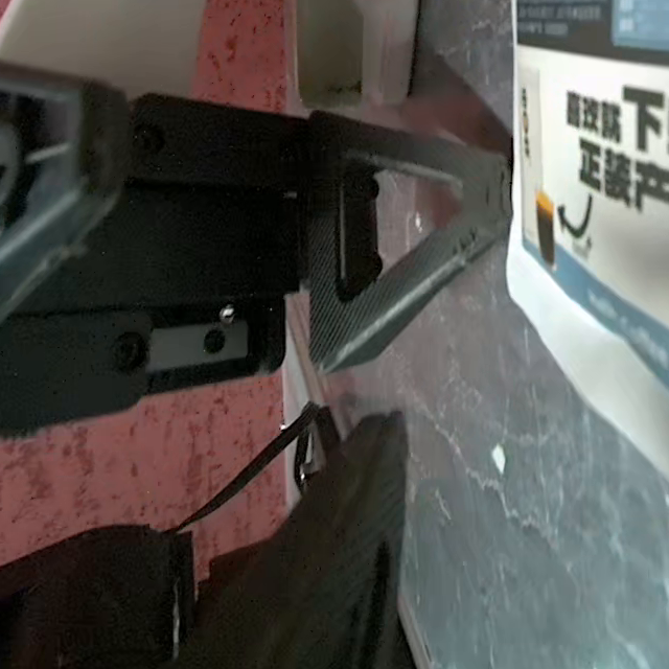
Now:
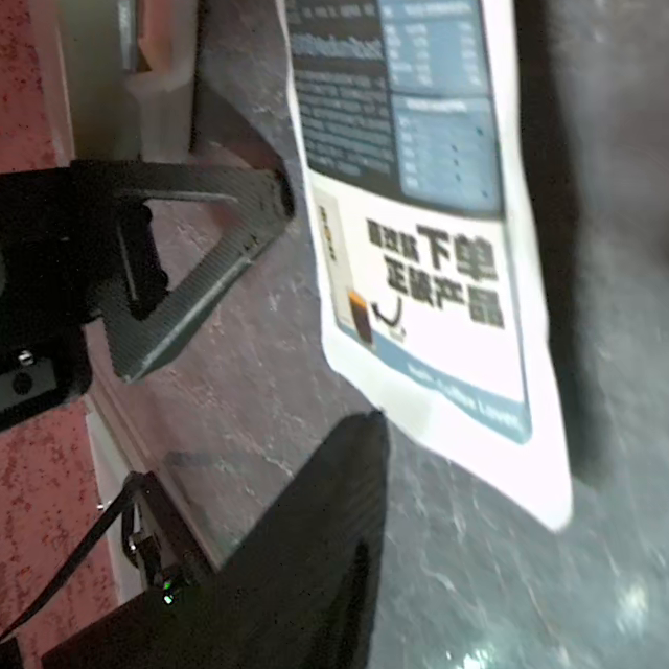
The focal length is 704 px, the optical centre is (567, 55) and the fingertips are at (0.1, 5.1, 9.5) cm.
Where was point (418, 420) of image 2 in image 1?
[592, 377]
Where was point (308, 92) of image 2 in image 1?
out of view
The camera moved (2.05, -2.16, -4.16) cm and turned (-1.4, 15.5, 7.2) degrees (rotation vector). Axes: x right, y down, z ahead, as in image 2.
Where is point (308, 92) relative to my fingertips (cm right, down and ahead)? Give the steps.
In image 1: out of view, so can't triangulate
Estimated depth ≈ 16.6 cm
Right of the camera = (x - centre x) · depth / focal length = (308 - 567) · 16.6 / 704 = -6.1 cm
Down from the camera = (y - centre y) · depth / focal length = (92 - 55) · 16.6 / 704 = 0.9 cm
Offset = (right, down, depth) - fingertips = (-6.1, 0.9, 16.6) - (0.1, 5.1, 9.5) = (-6.2, -4.2, 7.1) cm
Between the fingers? no
